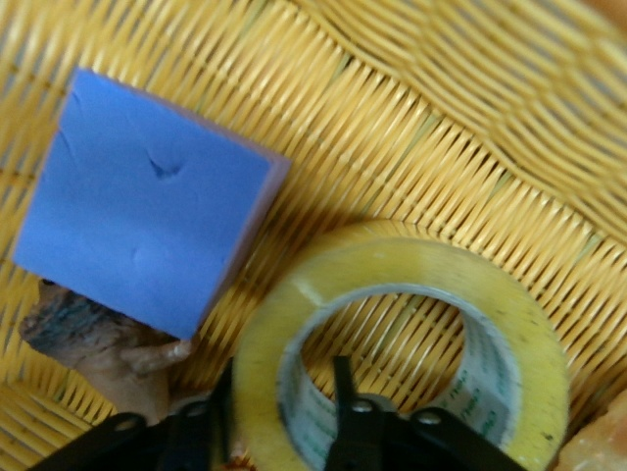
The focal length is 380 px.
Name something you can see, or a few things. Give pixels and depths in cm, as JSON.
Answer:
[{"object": "tape", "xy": [412, 334], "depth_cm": 17.2}, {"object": "purple cube", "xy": [147, 205], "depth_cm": 10.7}]

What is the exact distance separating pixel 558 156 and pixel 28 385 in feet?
0.837

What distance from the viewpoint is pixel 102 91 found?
0.333ft

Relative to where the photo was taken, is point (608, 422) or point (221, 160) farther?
point (608, 422)

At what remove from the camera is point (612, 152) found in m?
0.124

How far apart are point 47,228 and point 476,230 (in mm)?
154

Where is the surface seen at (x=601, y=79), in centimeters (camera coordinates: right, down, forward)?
(8.0, -4.4, 10.5)

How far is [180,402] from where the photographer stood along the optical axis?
172 mm

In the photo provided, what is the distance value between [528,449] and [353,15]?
6.26 inches

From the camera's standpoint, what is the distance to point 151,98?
10.5 cm

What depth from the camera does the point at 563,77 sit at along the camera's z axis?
0.363 ft

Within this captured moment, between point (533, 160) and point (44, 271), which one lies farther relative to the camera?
point (533, 160)

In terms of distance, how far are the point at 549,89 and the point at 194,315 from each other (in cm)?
12.9

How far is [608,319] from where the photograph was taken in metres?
0.164

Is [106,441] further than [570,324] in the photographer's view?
No

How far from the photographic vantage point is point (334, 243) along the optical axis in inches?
5.09

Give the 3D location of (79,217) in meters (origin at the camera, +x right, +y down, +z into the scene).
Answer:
(-0.067, -0.006, 0.107)

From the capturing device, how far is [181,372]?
0.588 feet
